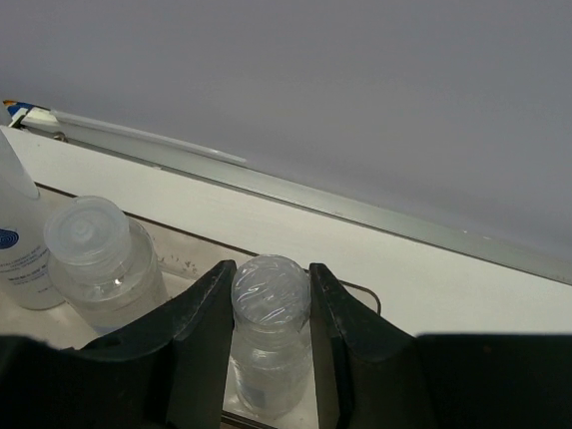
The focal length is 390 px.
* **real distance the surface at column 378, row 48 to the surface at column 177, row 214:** 0.172m
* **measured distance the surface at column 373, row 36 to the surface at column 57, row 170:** 0.237m
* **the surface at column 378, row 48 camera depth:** 0.222m
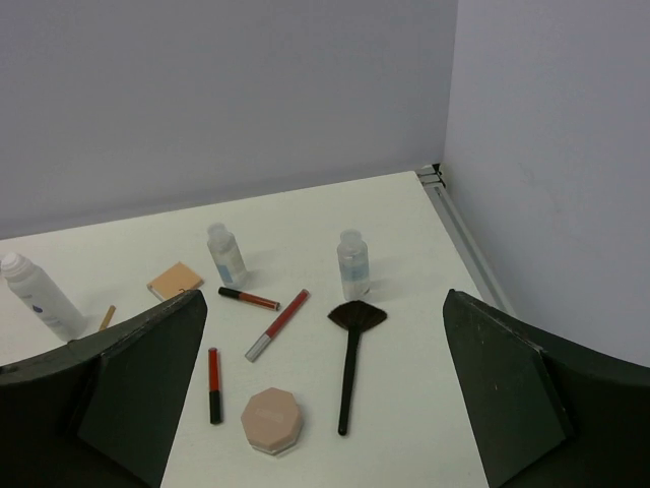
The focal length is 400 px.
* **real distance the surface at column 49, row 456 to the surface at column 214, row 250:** 0.514m
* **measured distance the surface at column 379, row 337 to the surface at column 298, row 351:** 0.110m
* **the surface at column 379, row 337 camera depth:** 0.533m
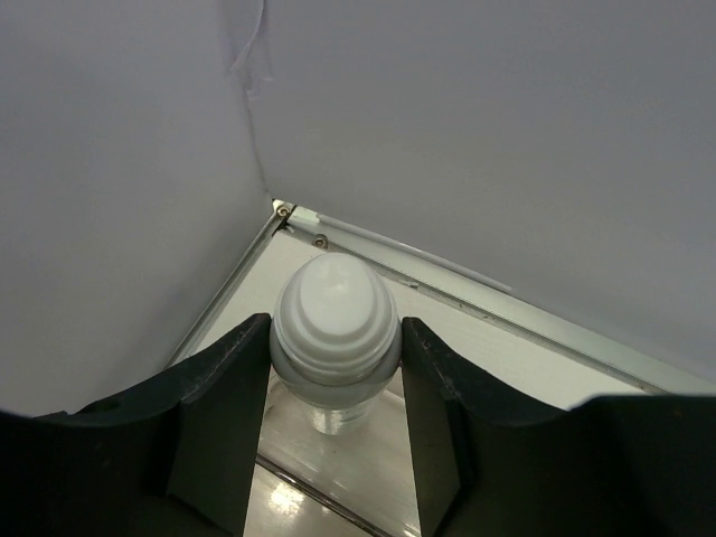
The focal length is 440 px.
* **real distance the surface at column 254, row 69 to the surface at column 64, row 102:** 0.121m
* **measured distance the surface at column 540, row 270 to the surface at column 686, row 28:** 0.175m
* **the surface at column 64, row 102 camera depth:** 0.181m
